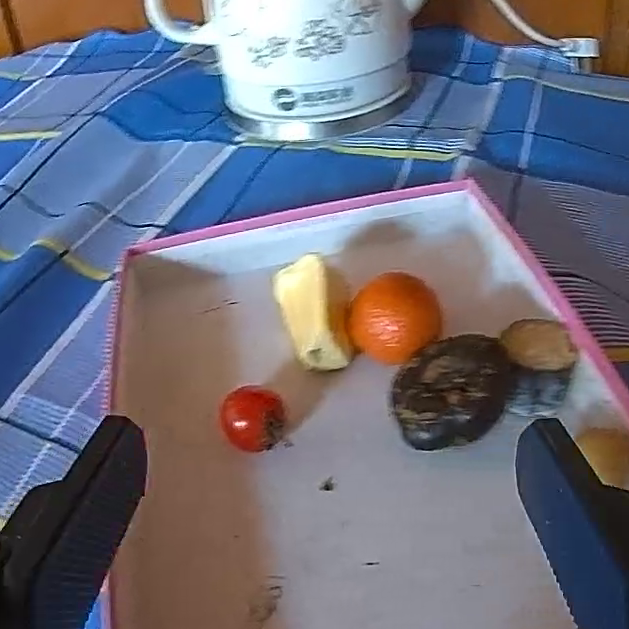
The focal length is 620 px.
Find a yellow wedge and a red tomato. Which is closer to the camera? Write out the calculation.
Yellow wedge: at (305, 313), depth ≈ 25.5 cm
Red tomato: at (252, 418), depth ≈ 22.4 cm
Depths: 22.4 < 25.5
Answer: red tomato
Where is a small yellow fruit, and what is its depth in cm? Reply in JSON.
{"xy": [607, 453], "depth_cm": 19.3}
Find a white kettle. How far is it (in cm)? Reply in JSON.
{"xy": [305, 23], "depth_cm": 39.3}
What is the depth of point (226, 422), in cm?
22.7
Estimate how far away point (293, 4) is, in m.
0.389
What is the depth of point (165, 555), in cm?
20.0
